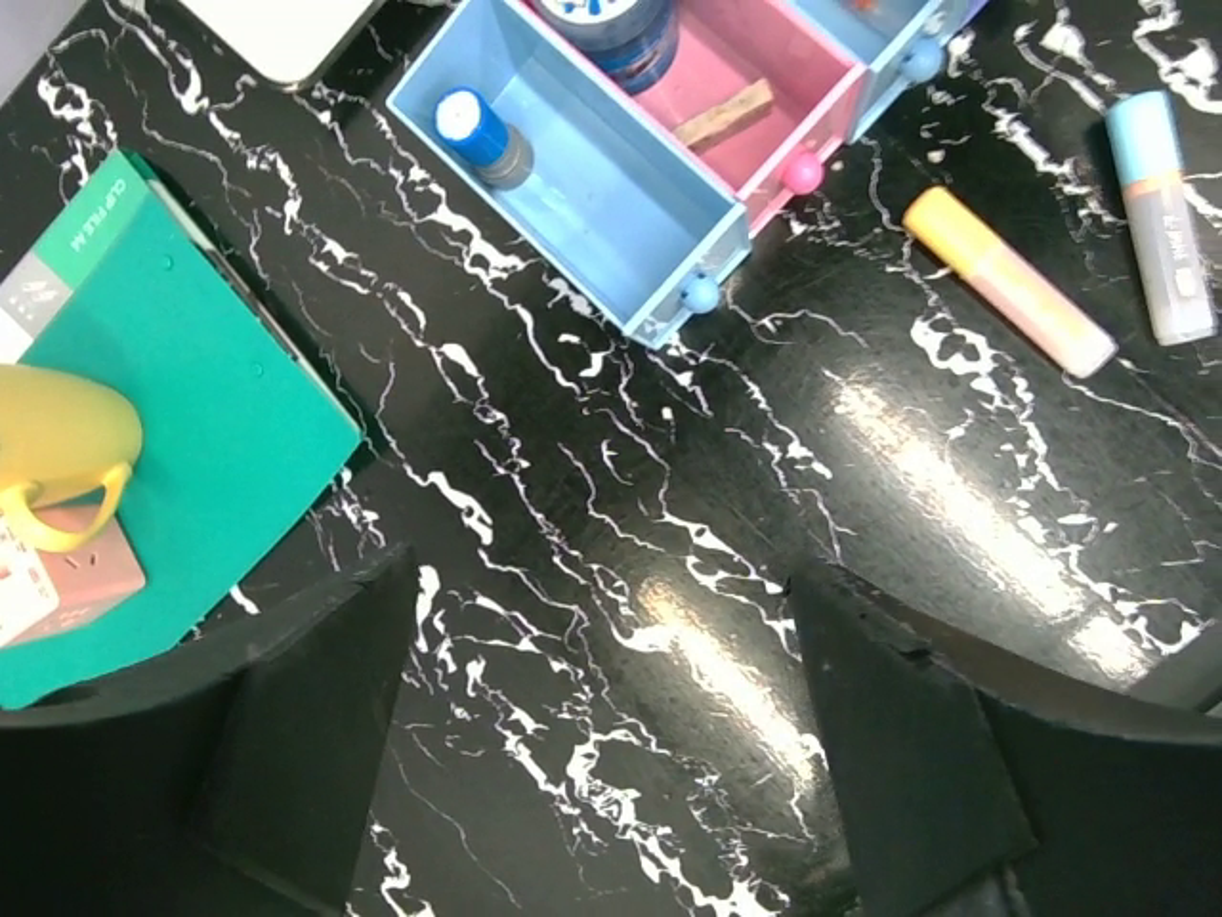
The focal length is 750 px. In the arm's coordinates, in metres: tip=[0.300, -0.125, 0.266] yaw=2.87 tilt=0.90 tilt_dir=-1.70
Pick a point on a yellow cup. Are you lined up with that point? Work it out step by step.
Yellow cup: pixel (58, 449)
Spot straight below the gripper: (692, 511)
Error right in the image ~ -0.328 m
Error up in the image ~ 0.028 m
Image right, in the arm's axes = (cos(yaw), sin(yaw)) = (cos(2.87), sin(2.87)) = (-0.963, 0.268)
Image up, in the arm's axes = (-sin(yaw), cos(yaw)) = (-0.268, -0.963)
Move = error right * image right + error up * image up = -0.328 * (-0.963, 0.268) + 0.028 * (-0.268, -0.963) = (0.308, -0.115) m
New position = tip + move = (0.300, -0.125) + (0.308, -0.115) = (0.608, -0.240) m
Distance to move = sqrt(0.308**2 + (-0.115)**2) = 0.329 m
Lined up (within 0.02 m)? 0.329 >= 0.02, so no
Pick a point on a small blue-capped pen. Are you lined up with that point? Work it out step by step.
Small blue-capped pen: pixel (482, 138)
Spot straight below the gripper: (692, 511)
Error right in the image ~ -0.099 m
Error up in the image ~ 0.180 m
Image right, in the arm's axes = (cos(yaw), sin(yaw)) = (cos(2.87), sin(2.87)) = (-0.963, 0.268)
Image up, in the arm's axes = (-sin(yaw), cos(yaw)) = (-0.268, -0.963)
Move = error right * image right + error up * image up = -0.099 * (-0.963, 0.268) + 0.180 * (-0.268, -0.963) = (0.047, -0.200) m
New position = tip + move = (0.300, -0.125) + (0.047, -0.200) = (0.347, -0.325) m
Distance to move = sqrt(0.047**2 + (-0.200)**2) = 0.205 m
Lined up (within 0.02 m)? 0.205 >= 0.02, so no
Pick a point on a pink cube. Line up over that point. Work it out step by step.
Pink cube: pixel (86, 574)
Spot straight below the gripper: (692, 511)
Error right in the image ~ -0.339 m
Error up in the image ~ -0.042 m
Image right, in the arm's axes = (cos(yaw), sin(yaw)) = (cos(2.87), sin(2.87)) = (-0.963, 0.268)
Image up, in the arm's axes = (-sin(yaw), cos(yaw)) = (-0.268, -0.963)
Move = error right * image right + error up * image up = -0.339 * (-0.963, 0.268) + (-0.042) * (-0.268, -0.963) = (0.338, -0.050) m
New position = tip + move = (0.300, -0.125) + (0.338, -0.050) = (0.638, -0.175) m
Distance to move = sqrt(0.338**2 + (-0.050)**2) = 0.342 m
Lined up already (within 0.02 m)? 0.342 >= 0.02, so no
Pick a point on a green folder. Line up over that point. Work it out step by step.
Green folder: pixel (172, 421)
Spot straight below the gripper: (692, 511)
Error right in the image ~ -0.311 m
Error up in the image ~ 0.047 m
Image right, in the arm's axes = (cos(yaw), sin(yaw)) = (cos(2.87), sin(2.87)) = (-0.963, 0.268)
Image up, in the arm's axes = (-sin(yaw), cos(yaw)) = (-0.268, -0.963)
Move = error right * image right + error up * image up = -0.311 * (-0.963, 0.268) + 0.047 * (-0.268, -0.963) = (0.287, -0.129) m
New position = tip + move = (0.300, -0.125) + (0.287, -0.129) = (0.587, -0.254) m
Distance to move = sqrt(0.287**2 + (-0.129)**2) = 0.315 m
Lined up already (within 0.02 m)? 0.315 >= 0.02, so no
